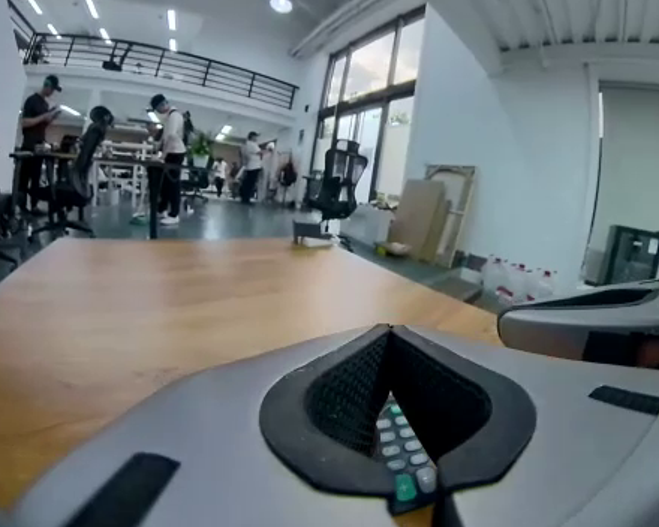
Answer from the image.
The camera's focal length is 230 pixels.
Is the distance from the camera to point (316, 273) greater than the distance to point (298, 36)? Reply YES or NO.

NO

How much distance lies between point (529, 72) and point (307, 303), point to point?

about 3.07 m

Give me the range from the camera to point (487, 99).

about 1.73 m

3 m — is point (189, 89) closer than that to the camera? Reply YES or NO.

NO

